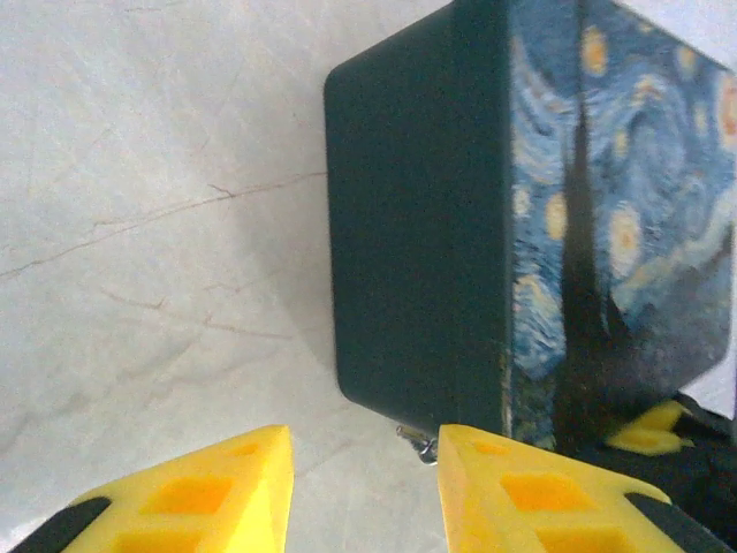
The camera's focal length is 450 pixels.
How far apart are the tabletop located at <150, 230> and the Starry Night box located at <415, 230> in real space, point to point?

Roughly 73 millimetres.

depth check: the Starry Night box located at <415, 230> beyond point <465, 529>?

Yes.

I need to know: is the tabletop located at <150, 230> over 80 millimetres from the camera?

Yes.

what is distance of point <122, 365> to the camera

Roughly 123 millimetres.

